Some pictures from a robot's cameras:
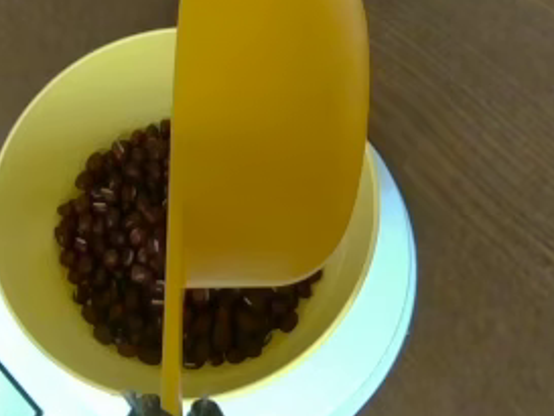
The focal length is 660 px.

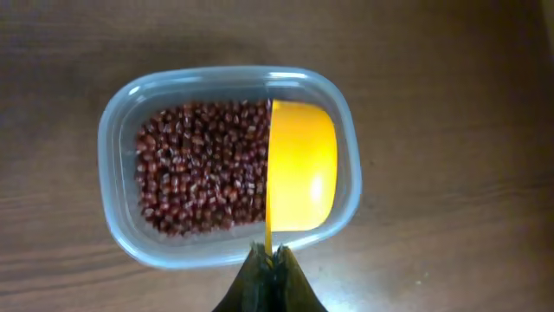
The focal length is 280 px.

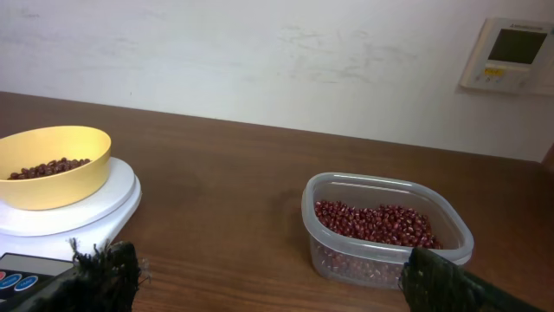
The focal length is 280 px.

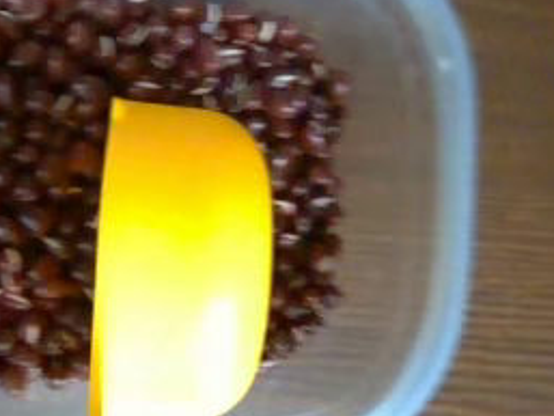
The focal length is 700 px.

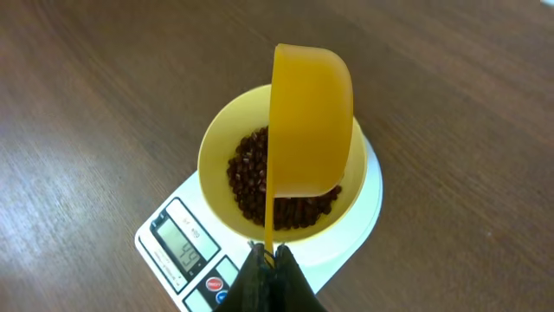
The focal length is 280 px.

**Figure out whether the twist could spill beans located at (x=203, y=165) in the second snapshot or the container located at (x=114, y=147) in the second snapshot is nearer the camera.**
the container

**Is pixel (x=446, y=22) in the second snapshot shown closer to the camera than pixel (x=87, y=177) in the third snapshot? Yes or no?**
no

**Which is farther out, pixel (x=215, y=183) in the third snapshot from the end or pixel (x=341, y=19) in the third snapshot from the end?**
pixel (x=341, y=19) in the third snapshot from the end

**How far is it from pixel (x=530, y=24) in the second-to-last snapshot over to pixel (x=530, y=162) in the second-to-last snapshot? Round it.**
approximately 5 cm

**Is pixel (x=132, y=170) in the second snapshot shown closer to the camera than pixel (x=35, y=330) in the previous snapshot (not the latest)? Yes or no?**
no

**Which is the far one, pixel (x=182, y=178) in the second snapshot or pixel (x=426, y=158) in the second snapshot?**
pixel (x=426, y=158) in the second snapshot

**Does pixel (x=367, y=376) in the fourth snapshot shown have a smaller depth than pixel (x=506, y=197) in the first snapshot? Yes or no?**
yes

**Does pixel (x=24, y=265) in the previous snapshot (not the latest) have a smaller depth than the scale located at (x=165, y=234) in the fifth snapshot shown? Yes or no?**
yes

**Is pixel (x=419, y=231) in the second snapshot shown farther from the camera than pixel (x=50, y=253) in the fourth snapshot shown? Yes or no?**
yes

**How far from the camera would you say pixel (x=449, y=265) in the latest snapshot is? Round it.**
approximately 23 cm

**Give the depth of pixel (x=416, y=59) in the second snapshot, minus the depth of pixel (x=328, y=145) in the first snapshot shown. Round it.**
21 cm

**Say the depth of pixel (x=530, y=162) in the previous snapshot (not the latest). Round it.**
approximately 28 cm

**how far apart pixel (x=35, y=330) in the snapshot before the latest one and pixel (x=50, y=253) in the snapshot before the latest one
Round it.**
approximately 2 cm

